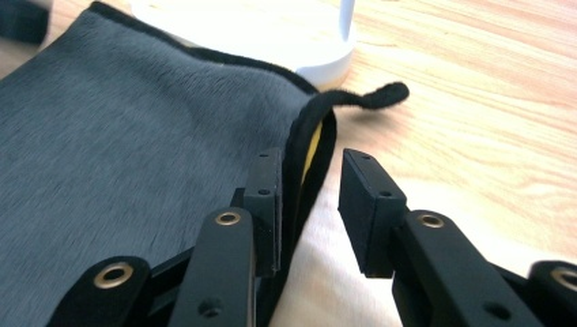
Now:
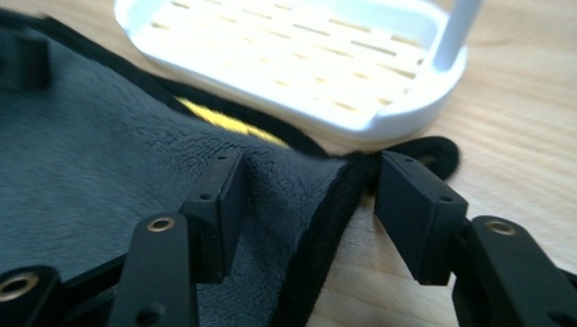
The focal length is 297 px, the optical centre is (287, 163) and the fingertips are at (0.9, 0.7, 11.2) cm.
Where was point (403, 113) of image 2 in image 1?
[322, 66]
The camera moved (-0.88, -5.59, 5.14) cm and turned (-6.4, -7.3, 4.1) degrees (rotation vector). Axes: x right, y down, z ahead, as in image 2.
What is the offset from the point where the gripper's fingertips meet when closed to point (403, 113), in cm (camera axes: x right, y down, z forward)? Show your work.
In image 1: (322, 66)
Lens distortion: small
With the camera's turn undone = (322, 66) rotated by (6.4, 7.3, -4.1) degrees = (355, 21)
Shift in y = 21 − 113 = -92 px
Pixels from centre = 21 − 163 = -142 px
Depth = (focal length × move down − pixels from centre × move ahead) / shift = (297 × (-5.59) − (-142) × 5.14) / (-92) = (-1660.23 − (-729.88)) / (-92) = -930.35 / (-92) = 10.1 cm
Right of the camera = (x − centre x) × depth / focal length = (403 − 287) × 10.1 / 297 = 3.9 cm
Down from the camera = (y − centre y) × depth / focal length = (113 − 163) × 10.1 / 297 = -1.7 cm
Offset = (right, down, depth) − fingertips = (3.9, -1.7, 10.1) − (0.9, 0.7, 11.2) = (3.0, -2.4, -1.1) cm
Would the fingertips close on that exact spot? no
